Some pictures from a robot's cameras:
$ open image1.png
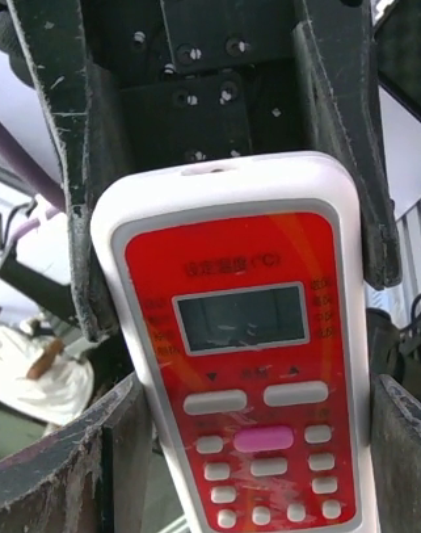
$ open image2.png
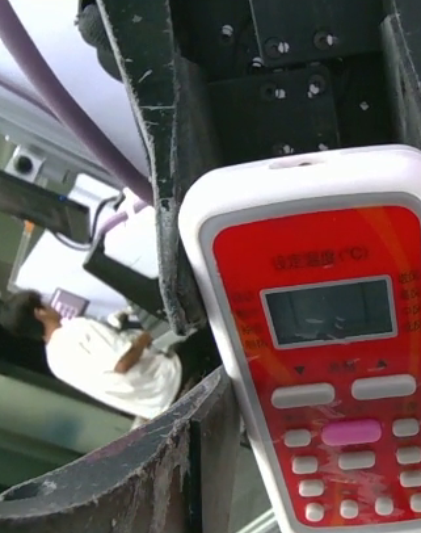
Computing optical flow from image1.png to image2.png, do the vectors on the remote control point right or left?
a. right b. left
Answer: a.
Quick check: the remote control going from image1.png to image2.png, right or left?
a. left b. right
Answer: b.
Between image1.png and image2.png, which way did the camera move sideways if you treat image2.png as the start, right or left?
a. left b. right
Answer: b.
